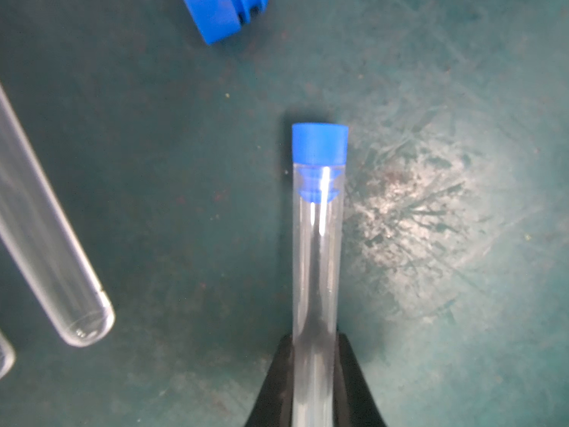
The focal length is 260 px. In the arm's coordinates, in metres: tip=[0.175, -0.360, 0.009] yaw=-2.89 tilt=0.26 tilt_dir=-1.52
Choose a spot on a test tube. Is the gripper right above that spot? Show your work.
Test tube: pixel (20, 215)
Where the gripper would land: (314, 355)
Offset right in the image ≈ -0.090 m
Offset up in the image ≈ 0.052 m
Image right, in the arm's axes = (cos(yaw), sin(yaw)) = (cos(-2.89), sin(-2.89)) = (-0.969, -0.249)
Image up, in the arm's axes = (-sin(yaw), cos(yaw)) = (0.249, -0.969)
Move = offset right * image right + offset up * image up = -0.090 * (-0.969, -0.249) + 0.052 * (0.249, -0.969) = (0.100, -0.028) m
Target = tip + move = (0.175, -0.360) + (0.100, -0.028) = (0.275, -0.388) m
Distance to move = sqrt(0.100^2 + (-0.028)^2) = 0.104 m
Lined up (within 0.02 m)? 0.104 >= 0.02, so no
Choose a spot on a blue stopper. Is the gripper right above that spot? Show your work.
Blue stopper: pixel (318, 140)
Where the gripper would land: (314, 355)
Offset right in the image ≈ 0.001 m
Offset up in the image ≈ 0.072 m
Image right, in the arm's axes = (cos(yaw), sin(yaw)) = (cos(-2.89), sin(-2.89)) = (-0.969, -0.249)
Image up, in the arm's axes = (-sin(yaw), cos(yaw)) = (0.249, -0.969)
Move = offset right * image right + offset up * image up = 0.001 * (-0.969, -0.249) + 0.072 * (0.249, -0.969) = (0.017, -0.070) m
Target = tip + move = (0.175, -0.360) + (0.017, -0.070) = (0.192, -0.430) m
Distance to move = sqrt(0.017^2 + (-0.070)^2) = 0.072 m
Lined up (within 0.02 m)? 0.072 >= 0.02, so no
